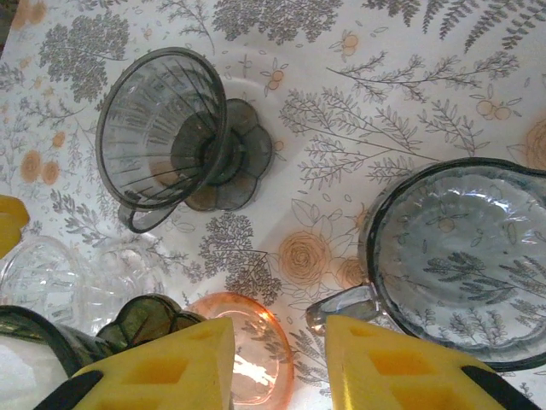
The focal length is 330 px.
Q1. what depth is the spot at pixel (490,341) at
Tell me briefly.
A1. That's 19.3 cm.

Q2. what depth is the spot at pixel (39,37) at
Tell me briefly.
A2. That's 41.9 cm.

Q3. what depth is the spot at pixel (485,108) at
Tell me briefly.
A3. That's 20.7 cm.

